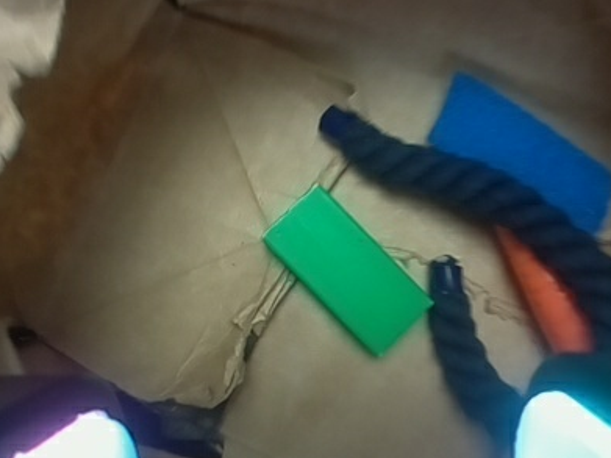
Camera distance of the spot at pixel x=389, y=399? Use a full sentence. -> The camera is separated from the spot at pixel x=389, y=399 by 7.7 inches.
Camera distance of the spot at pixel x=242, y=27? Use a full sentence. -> The camera is separated from the spot at pixel x=242, y=27 by 8.5 inches.
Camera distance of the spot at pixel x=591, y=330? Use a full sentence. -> The camera is separated from the spot at pixel x=591, y=330 by 6.2 inches.
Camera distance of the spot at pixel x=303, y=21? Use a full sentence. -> The camera is separated from the spot at pixel x=303, y=21 by 8.2 inches.
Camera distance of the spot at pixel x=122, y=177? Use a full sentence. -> The camera is separated from the spot at pixel x=122, y=177 by 8.5 inches.
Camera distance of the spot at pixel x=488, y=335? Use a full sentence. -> The camera is separated from the spot at pixel x=488, y=335 by 7.7 inches.
